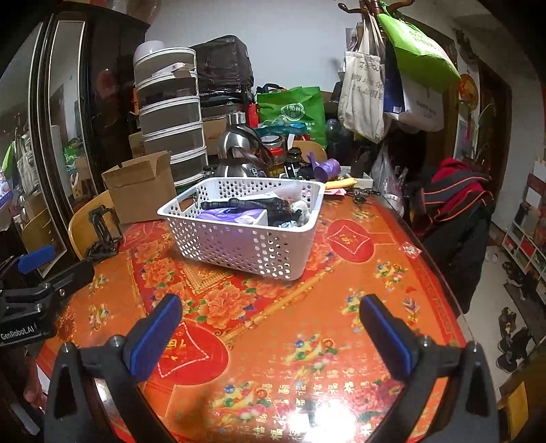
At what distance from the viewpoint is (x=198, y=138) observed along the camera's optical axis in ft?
2.197

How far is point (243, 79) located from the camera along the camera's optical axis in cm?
91.5

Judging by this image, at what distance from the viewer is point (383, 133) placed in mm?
711

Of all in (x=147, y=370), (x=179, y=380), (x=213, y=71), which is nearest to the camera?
(x=147, y=370)

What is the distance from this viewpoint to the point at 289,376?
22.7 cm

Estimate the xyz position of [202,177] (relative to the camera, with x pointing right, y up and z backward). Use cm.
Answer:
(-25.4, 21.0, -73.3)

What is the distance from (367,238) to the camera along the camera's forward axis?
466 mm

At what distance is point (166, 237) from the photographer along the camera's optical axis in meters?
0.521

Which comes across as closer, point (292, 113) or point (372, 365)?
point (372, 365)

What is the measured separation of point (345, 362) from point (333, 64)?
166.7cm

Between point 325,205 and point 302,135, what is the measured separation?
65.8 cm

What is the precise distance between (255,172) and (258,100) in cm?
81.8

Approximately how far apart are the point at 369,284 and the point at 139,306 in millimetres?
435

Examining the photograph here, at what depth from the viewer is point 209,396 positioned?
0.659ft

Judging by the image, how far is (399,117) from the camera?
59.9cm

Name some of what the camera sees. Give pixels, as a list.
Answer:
- clothes-covered chair [457, 211]

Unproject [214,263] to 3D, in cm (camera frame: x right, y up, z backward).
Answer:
(-11.2, -6.0, -40.1)

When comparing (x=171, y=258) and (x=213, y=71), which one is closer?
(x=171, y=258)
